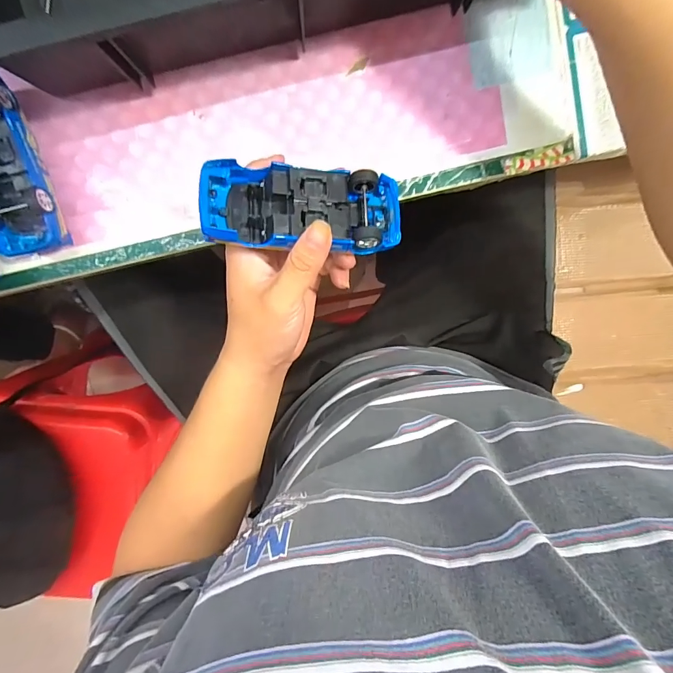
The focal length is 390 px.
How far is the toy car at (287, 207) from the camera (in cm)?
26.5
